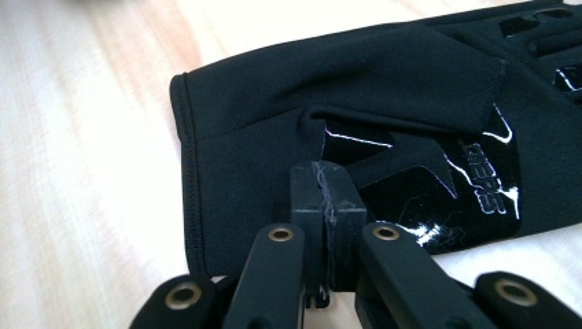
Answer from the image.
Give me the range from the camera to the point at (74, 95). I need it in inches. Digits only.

6

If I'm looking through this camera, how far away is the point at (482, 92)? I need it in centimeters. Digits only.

11

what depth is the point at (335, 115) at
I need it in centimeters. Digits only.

11

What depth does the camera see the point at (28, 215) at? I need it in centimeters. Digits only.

12

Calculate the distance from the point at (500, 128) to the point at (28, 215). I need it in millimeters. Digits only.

189

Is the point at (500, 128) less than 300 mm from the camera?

Yes

